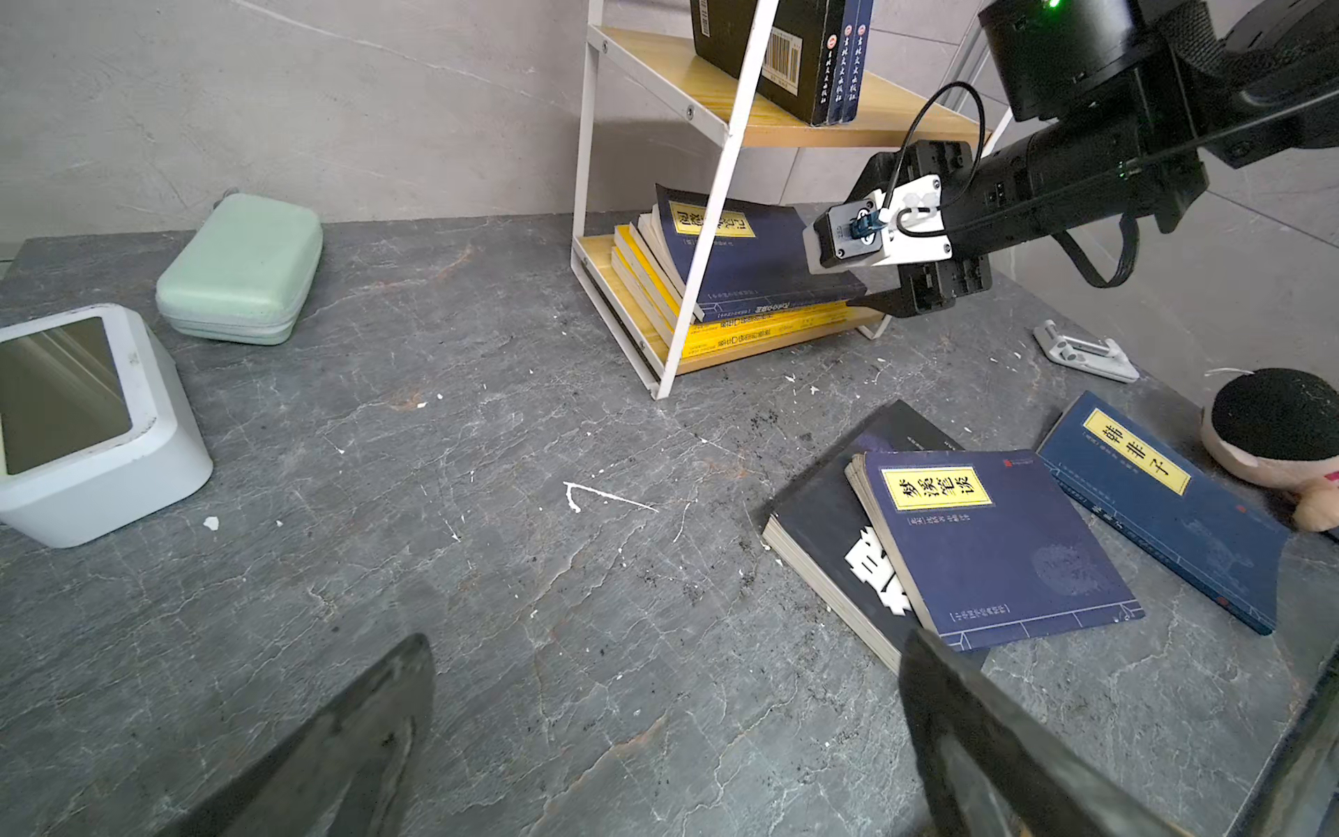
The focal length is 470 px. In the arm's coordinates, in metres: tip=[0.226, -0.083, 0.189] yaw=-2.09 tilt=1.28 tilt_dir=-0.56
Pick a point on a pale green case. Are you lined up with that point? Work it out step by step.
Pale green case: at (234, 286)
Spot straight below the gripper: (604, 818)
Gap right in the image: about -0.297 m
Gap up in the image: about 0.267 m
Image right, in the arm's axes = (cos(yaw), sin(yaw)) = (cos(-2.09), sin(-2.09)) = (-0.496, -0.868)
Image up, in the arm's axes = (-sin(yaw), cos(yaw)) = (0.868, -0.496)
Move = gap right * image right + gap up * image up = -0.297 * (-0.496, -0.868) + 0.267 * (0.868, -0.496) = (0.379, 0.125) m
New position = tip + move = (0.226, -0.083) + (0.379, 0.125) = (0.605, 0.042) m
Distance to move = sqrt(0.379^2 + 0.125^2) = 0.399 m
Lined up (within 0.02 m)? 0.399 >= 0.02, so no
